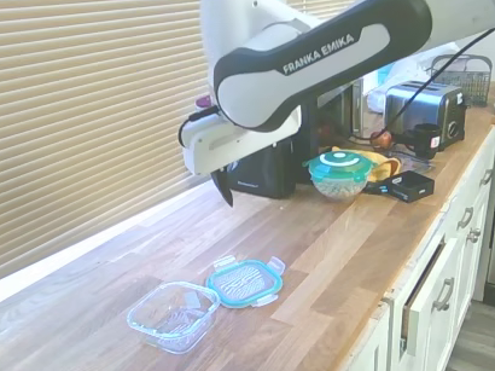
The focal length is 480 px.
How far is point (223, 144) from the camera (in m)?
0.695
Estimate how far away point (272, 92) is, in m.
0.499
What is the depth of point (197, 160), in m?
0.680
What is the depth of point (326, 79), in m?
0.472
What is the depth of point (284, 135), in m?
0.764
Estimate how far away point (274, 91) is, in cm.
49.8
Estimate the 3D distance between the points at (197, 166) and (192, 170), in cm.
1.0
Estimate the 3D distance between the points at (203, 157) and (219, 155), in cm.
2.6
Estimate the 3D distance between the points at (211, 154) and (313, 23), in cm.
23.4
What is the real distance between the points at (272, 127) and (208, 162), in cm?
18.8
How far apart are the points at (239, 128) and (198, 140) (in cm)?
6.9
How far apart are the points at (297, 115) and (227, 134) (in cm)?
12.4
